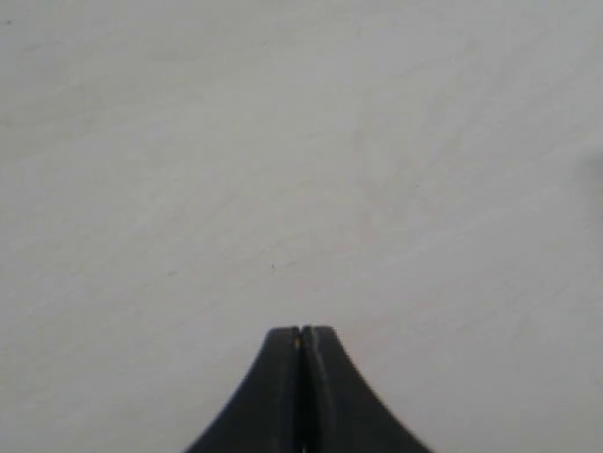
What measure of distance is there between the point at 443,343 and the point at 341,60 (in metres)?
0.122

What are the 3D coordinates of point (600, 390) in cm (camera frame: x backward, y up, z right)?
(-21.1, -5.9, 10.7)

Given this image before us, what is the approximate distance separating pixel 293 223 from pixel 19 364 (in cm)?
12.1

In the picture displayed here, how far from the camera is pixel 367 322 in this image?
22.1cm

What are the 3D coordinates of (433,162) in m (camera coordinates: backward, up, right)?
(-0.230, 0.025, 0.053)

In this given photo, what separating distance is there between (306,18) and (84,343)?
0.162m

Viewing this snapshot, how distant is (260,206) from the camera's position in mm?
232

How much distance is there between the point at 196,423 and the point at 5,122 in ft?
0.493

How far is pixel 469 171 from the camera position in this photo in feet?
0.749

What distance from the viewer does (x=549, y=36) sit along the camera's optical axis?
236 mm

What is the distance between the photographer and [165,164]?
0.238 metres

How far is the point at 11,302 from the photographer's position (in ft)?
0.762

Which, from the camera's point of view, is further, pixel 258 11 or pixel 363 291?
pixel 258 11

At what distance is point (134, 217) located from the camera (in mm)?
235

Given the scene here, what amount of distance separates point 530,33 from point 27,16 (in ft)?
0.710

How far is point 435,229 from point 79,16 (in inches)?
7.05

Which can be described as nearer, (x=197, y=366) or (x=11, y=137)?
(x=197, y=366)

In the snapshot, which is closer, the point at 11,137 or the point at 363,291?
the point at 363,291

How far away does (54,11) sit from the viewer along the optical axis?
0.254 m

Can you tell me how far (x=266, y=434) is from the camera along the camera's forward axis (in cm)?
7.8

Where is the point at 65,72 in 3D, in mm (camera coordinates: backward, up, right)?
(-248, 67, -102)
